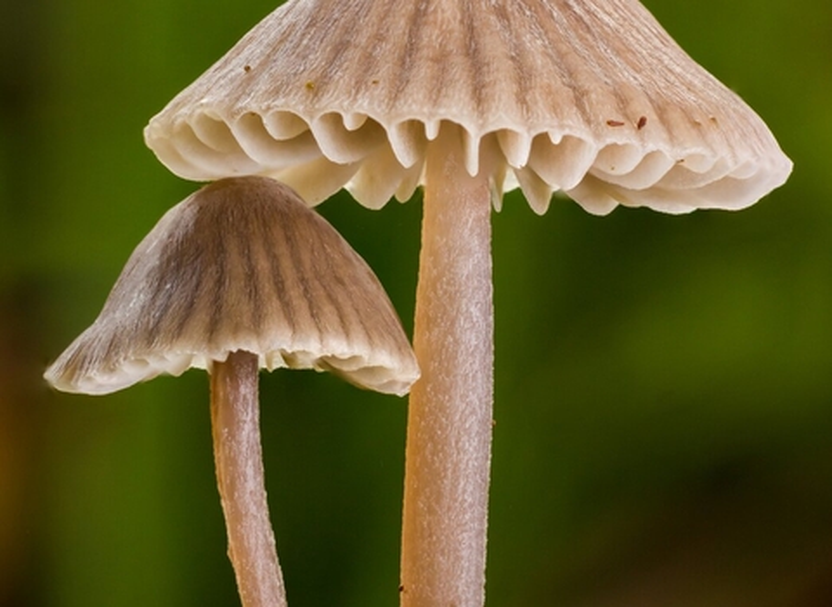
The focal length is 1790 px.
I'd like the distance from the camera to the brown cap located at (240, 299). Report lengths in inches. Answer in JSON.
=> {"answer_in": 2.7}
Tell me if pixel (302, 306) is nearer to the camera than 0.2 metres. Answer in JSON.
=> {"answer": true}
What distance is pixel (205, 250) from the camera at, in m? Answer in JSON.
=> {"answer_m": 0.072}
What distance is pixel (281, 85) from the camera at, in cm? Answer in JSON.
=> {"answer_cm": 6.9}
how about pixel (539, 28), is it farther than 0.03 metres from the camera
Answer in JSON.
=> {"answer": true}
